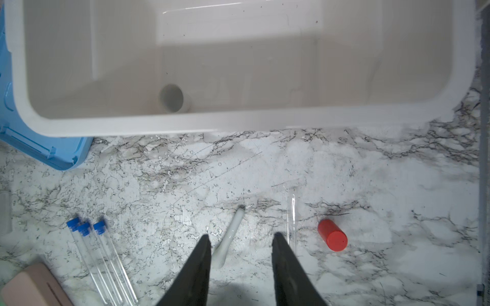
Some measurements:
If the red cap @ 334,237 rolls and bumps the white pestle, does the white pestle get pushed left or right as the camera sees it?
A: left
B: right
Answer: A: left
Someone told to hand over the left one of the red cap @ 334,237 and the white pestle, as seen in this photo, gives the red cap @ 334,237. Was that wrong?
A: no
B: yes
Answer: B: yes
